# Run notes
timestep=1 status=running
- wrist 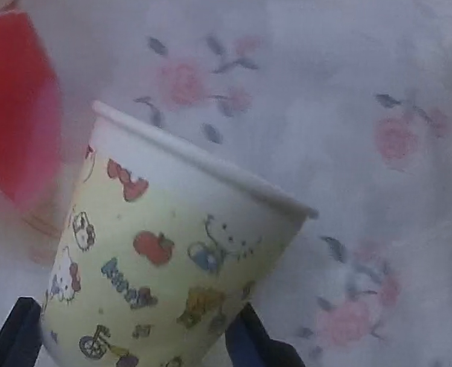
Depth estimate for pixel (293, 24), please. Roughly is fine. That's 15 cm.
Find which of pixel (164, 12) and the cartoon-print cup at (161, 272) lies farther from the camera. Pixel (164, 12) sits farther back.
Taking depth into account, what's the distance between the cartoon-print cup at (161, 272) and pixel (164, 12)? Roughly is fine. It's about 11 cm.
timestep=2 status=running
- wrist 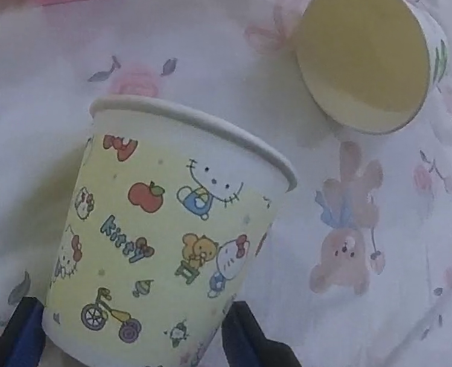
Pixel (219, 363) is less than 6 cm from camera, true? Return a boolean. False
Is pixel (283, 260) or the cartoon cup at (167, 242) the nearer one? The cartoon cup at (167, 242), it seems.
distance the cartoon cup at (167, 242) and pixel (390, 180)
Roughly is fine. My estimate is 17 cm.
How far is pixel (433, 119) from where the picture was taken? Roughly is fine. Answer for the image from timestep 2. Somewhere near 24 cm.
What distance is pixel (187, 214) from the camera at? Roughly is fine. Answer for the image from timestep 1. It's 8 cm away.
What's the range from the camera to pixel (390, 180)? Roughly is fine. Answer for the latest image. The depth is 21 cm.
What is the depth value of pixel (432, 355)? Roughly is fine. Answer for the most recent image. Depth: 21 cm.
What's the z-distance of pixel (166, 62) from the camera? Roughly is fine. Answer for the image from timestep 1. 14 cm or so.
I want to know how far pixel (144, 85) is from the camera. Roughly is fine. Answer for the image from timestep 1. The camera is 14 cm from pixel (144, 85).
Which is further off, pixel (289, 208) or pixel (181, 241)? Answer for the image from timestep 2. Farther: pixel (289, 208)
